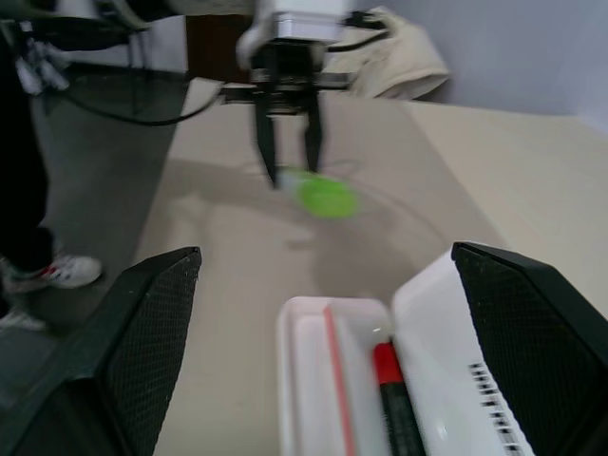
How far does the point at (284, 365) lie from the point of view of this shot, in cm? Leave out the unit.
26.2
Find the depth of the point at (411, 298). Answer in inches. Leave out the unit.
10.6
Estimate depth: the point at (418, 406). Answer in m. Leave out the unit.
0.238
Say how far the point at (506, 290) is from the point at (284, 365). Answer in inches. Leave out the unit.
8.3
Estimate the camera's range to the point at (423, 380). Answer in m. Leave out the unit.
0.241
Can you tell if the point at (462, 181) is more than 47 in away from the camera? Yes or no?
No.
